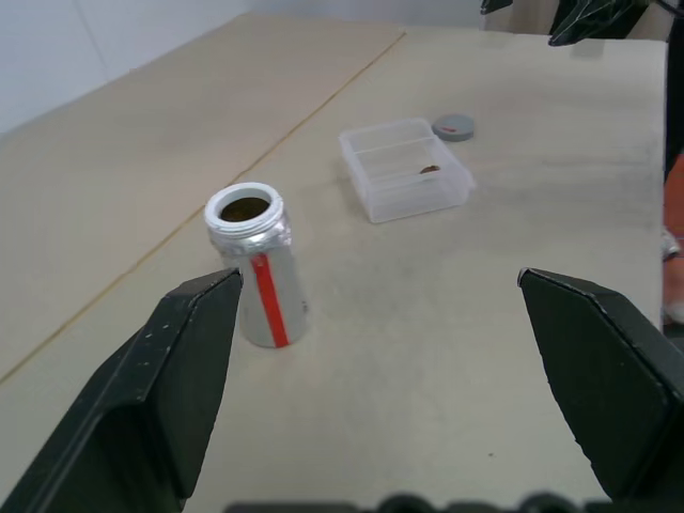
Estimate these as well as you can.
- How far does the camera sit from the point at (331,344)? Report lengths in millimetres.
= 286
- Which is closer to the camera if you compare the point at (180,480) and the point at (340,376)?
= point at (180,480)
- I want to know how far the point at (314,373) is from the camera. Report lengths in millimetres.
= 271
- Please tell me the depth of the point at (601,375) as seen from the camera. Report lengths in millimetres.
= 72
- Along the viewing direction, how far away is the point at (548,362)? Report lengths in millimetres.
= 90
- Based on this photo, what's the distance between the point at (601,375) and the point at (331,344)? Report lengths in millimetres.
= 224
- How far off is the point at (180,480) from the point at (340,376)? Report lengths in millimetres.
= 207
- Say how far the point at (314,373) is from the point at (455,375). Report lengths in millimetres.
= 89
